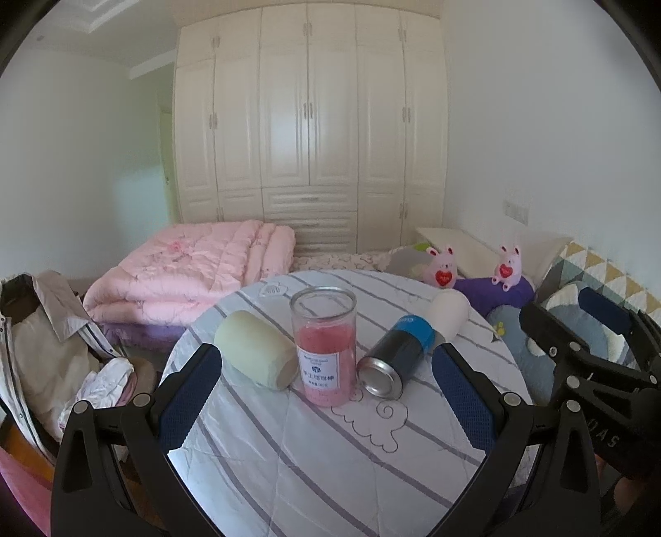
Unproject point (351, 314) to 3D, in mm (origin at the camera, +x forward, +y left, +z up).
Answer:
(237, -25, -40)

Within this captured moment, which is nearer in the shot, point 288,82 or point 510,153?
point 510,153

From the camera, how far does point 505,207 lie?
120.0 centimetres

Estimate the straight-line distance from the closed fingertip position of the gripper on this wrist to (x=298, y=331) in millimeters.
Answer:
120

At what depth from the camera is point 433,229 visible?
5.794ft

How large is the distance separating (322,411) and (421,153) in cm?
208.7

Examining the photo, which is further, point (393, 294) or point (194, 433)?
point (393, 294)

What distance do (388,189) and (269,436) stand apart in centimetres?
202.0

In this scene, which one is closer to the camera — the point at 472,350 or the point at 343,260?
the point at 472,350

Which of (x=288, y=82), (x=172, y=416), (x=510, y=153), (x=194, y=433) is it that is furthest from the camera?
(x=288, y=82)

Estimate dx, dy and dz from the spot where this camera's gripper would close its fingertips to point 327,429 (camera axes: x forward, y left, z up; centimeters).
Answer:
(11.0, -0.3, -13.7)

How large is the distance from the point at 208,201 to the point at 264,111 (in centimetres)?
88.4

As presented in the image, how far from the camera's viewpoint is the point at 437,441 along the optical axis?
8.35 inches

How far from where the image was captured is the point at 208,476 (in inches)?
6.80

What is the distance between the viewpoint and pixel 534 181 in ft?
3.00

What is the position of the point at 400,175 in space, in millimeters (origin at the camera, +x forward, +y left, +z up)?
(1916, -618, 787)

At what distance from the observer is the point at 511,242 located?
3.853ft

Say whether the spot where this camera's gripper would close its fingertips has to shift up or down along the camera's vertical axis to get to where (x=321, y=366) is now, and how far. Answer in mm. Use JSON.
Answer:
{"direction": "down", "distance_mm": 60}

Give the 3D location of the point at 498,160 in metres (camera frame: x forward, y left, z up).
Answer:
(1.184, -1.064, 0.687)

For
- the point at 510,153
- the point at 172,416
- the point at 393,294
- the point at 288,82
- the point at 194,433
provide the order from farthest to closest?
the point at 288,82, the point at 510,153, the point at 393,294, the point at 194,433, the point at 172,416

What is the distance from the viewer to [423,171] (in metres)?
1.89

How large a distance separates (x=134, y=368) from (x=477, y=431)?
88.4cm

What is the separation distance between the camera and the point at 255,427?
0.781ft

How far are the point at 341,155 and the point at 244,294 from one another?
167.9cm

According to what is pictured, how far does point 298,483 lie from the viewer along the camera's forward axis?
0.591 ft

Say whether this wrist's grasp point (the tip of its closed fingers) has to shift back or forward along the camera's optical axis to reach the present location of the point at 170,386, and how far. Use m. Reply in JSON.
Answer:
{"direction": "back", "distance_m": 0.062}

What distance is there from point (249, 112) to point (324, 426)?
6.891ft
